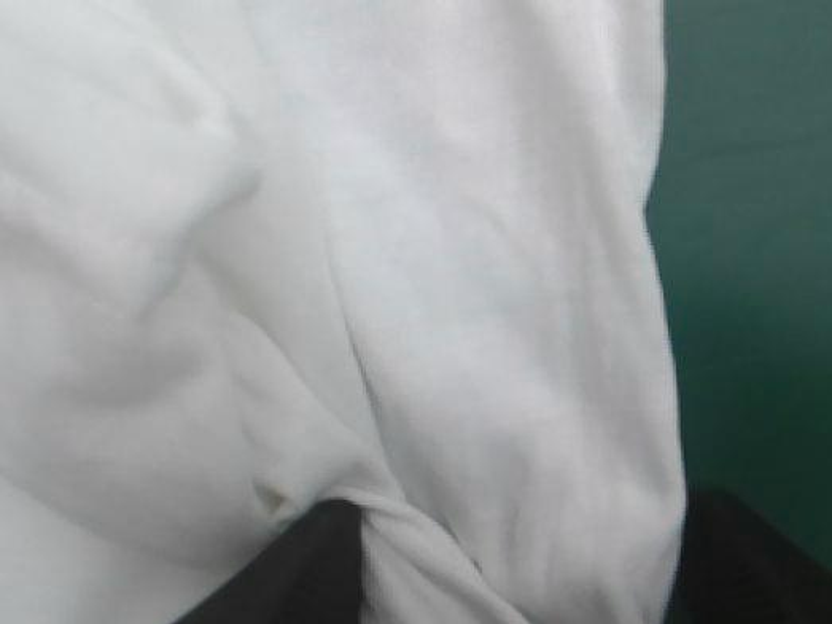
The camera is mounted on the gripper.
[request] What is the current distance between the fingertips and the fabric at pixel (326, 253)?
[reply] Around 5.4 centimeters, I'd say.
